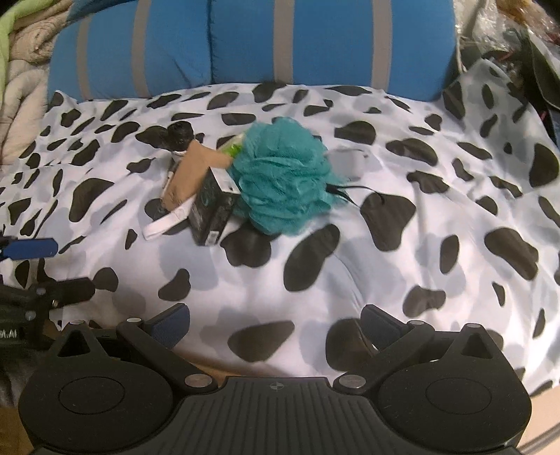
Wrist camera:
Input: Any idea how far the point at x=204, y=36 is from the point at x=305, y=193?
A: 57.3 centimetres B: 89.0 centimetres
Output: A
Input: Which one is more in the foreground, the point at x=305, y=193 or the point at x=204, y=36?
A: the point at x=204, y=36 B: the point at x=305, y=193
Output: B
Input: Tell me how far into the scene the point at x=150, y=240 sits, measured from the camera.
A: 131.4 centimetres B: 279.5 centimetres C: 61.7 centimetres D: 29.0 centimetres
Output: D
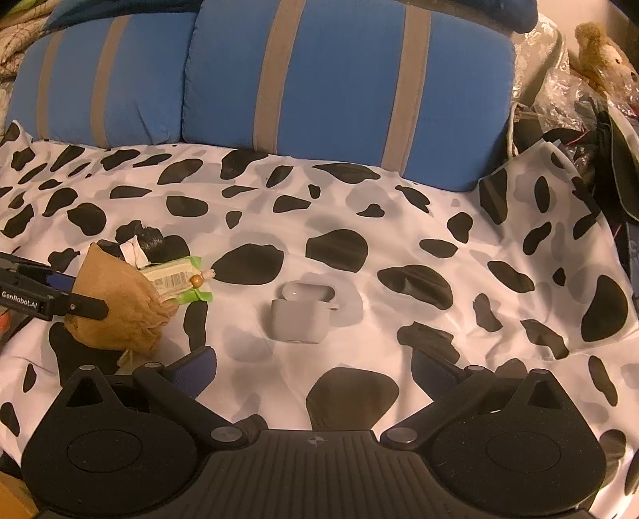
Input: Any idea how far the point at x=530, y=101 is from the point at x=320, y=395?
A: 581.9 centimetres B: 132.3 centimetres C: 277.5 centimetres D: 63.1 centimetres
Output: D
Input: Which one is more in the foreground, the point at x=463, y=130 or the point at x=320, y=395?
A: the point at x=320, y=395 B: the point at x=463, y=130
Output: A
Input: Tell me how far into the scene the point at x=402, y=361 sits, measured from the camera.
A: 115.3 centimetres B: 12.2 centimetres C: 54.5 centimetres D: 25.8 centimetres
Output: D
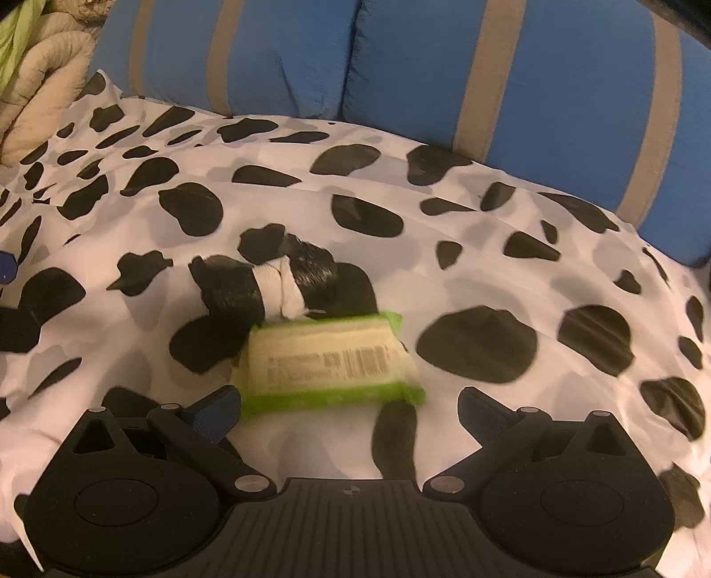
Input: Any idea how far the point at x=309, y=351 is from the point at x=474, y=220?
A: 70.2 centimetres B: 19.7 centimetres C: 46.0 centimetres D: 30.1 centimetres
Output: B
Input: Which one is more in the foreground, the point at x=309, y=351 or the point at x=443, y=227?
A: the point at x=309, y=351 B: the point at x=443, y=227
Output: A
Input: Tell me how far into the scene the point at x=113, y=191 sits, measured from the camera.
A: 14.8 centimetres B: 29.9 centimetres
Output: B
